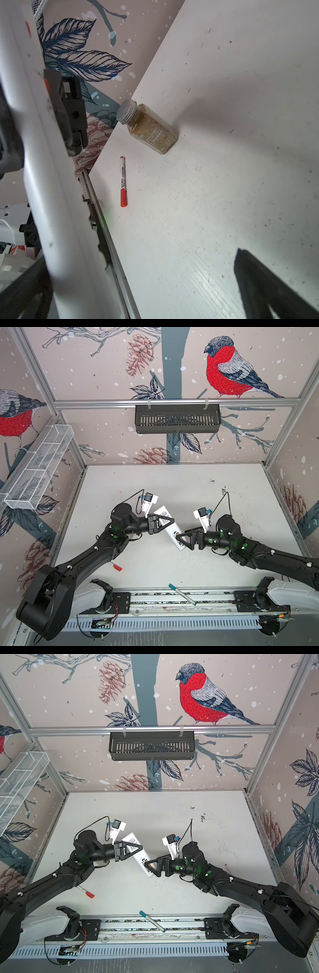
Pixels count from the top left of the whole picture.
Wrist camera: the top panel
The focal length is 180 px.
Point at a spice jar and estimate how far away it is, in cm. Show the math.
Position in the image: (147, 128)
Edge pixels: (120, 105), (171, 147)
Apparent size = √((171 - 120)² + (147 - 105)²) = 66 px
Physical size ≈ 12.0 cm
Distance = focal length × physical size / apparent size = 180 × 12.0 / 66 = 32.7 cm
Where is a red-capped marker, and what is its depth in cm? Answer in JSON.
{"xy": [122, 182], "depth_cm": 42.7}
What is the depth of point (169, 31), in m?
0.592
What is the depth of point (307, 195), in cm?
17.3
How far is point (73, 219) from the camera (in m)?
0.078
